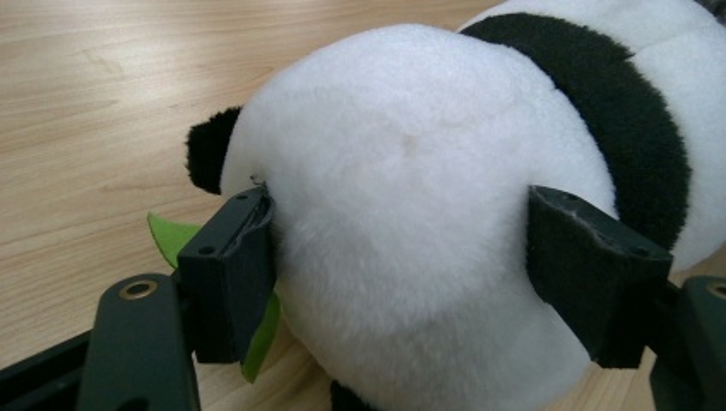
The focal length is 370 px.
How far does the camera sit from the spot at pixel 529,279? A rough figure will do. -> 9 cm
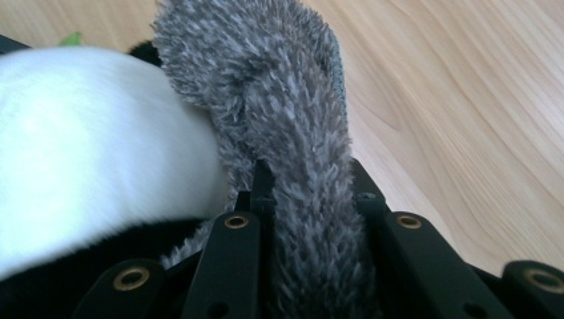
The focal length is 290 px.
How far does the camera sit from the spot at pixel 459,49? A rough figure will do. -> 19 cm
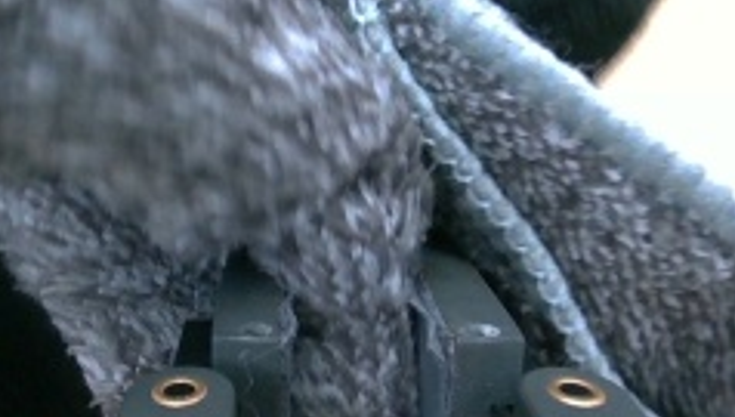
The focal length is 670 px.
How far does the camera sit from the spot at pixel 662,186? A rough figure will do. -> 9 cm
